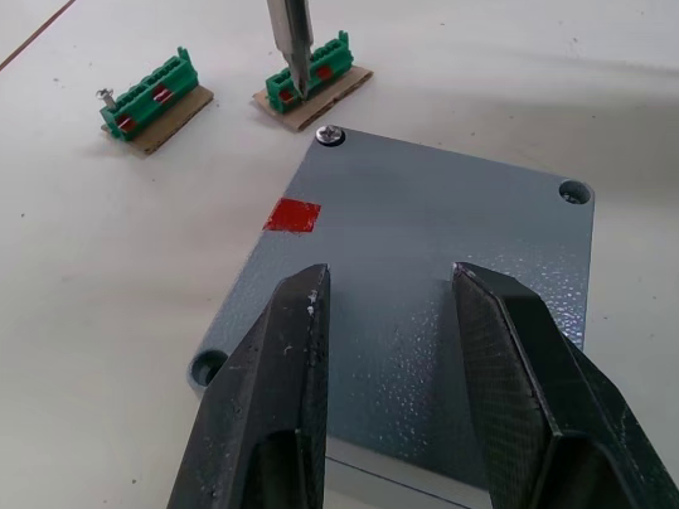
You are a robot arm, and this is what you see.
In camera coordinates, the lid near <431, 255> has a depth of 11 centimetres.
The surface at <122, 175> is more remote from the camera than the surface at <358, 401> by 12 centimetres.
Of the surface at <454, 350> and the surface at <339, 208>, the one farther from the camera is the surface at <339, 208>.
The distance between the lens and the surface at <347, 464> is 10 centimetres.
